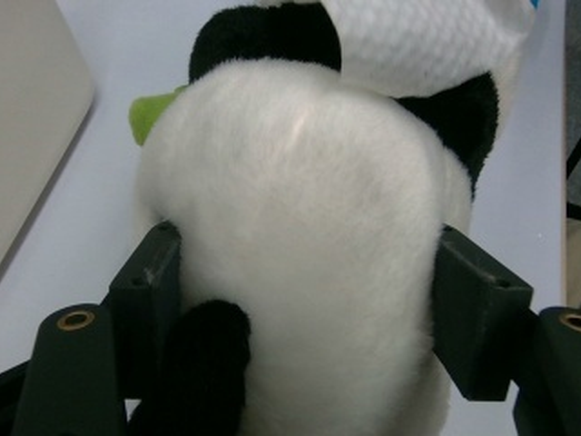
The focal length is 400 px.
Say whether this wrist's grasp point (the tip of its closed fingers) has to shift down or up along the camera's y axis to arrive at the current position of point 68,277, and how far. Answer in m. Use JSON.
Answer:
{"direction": "down", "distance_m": 0.026}

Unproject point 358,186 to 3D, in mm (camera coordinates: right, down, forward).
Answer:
(13, -6, 78)

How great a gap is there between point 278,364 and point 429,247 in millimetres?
38

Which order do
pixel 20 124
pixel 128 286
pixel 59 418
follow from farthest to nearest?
pixel 20 124, pixel 128 286, pixel 59 418

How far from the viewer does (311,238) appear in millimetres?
77

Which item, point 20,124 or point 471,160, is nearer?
point 471,160

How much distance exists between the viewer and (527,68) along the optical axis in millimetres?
287

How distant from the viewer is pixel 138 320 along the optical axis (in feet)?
0.22

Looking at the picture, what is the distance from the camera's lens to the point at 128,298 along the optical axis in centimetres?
6.7

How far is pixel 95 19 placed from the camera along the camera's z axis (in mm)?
318

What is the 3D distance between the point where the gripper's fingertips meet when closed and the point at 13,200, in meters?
0.18

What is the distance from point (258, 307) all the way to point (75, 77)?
0.23m

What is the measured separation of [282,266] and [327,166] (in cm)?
2.2

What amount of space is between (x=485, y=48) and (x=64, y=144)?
23.6 cm

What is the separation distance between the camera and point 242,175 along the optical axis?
3.15 inches

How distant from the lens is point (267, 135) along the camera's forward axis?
0.261ft

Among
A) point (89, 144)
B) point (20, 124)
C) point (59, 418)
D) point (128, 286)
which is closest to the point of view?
point (59, 418)

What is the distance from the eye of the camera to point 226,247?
82 millimetres

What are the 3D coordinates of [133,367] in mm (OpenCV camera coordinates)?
(-28, 27, 68)

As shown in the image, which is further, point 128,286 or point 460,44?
point 460,44

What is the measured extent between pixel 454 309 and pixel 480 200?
18.3 cm

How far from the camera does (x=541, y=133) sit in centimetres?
26.1

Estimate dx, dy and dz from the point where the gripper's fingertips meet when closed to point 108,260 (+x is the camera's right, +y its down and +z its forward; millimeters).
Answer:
(-107, 17, 105)

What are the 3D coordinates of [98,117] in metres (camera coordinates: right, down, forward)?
(-0.135, -0.071, 0.268)

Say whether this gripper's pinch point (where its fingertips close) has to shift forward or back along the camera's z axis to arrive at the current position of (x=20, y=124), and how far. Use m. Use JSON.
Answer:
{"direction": "forward", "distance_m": 0.087}

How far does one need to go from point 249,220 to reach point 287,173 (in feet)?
0.04

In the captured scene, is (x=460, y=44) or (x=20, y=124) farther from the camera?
(x=20, y=124)
